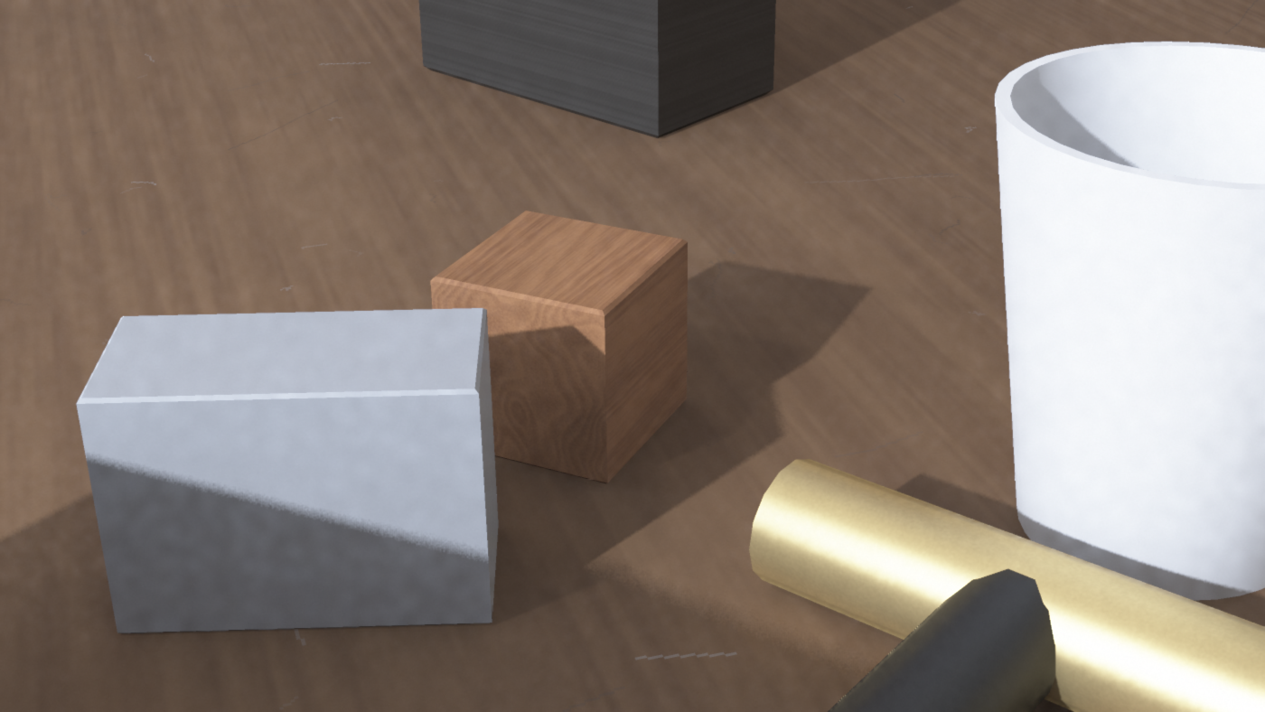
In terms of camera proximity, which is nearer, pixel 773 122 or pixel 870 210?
pixel 870 210

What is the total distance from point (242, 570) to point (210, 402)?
38 millimetres

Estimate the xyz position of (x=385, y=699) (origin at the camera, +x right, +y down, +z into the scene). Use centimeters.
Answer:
(-4.7, 6.6, 33.0)

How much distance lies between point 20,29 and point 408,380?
1.544 ft

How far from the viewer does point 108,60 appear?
2.249 ft

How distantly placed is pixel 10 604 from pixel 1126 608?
0.731ft

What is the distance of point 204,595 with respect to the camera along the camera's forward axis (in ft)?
1.131

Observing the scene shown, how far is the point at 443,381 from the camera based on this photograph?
32.9 centimetres

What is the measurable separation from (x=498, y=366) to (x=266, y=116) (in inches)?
10.44

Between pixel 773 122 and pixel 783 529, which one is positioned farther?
pixel 773 122

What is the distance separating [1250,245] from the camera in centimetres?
30.7

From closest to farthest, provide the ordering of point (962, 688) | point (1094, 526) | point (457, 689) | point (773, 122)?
point (962, 688) < point (457, 689) < point (1094, 526) < point (773, 122)

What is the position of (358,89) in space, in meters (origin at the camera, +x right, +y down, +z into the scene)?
(-0.103, -0.100, 0.651)

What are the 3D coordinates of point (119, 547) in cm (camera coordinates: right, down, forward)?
(-10.0, 3.7, 33.9)

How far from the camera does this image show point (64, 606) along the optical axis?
358 mm

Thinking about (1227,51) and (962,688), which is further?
(1227,51)

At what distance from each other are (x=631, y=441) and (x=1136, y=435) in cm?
12.0

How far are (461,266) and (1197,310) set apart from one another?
0.166 m

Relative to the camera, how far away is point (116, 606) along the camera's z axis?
34.5 centimetres

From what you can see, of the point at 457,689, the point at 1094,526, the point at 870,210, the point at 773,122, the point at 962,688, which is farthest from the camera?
the point at 773,122

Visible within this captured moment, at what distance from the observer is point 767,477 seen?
40.1cm

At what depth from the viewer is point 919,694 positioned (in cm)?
29.0

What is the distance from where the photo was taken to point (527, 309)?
38.6 centimetres
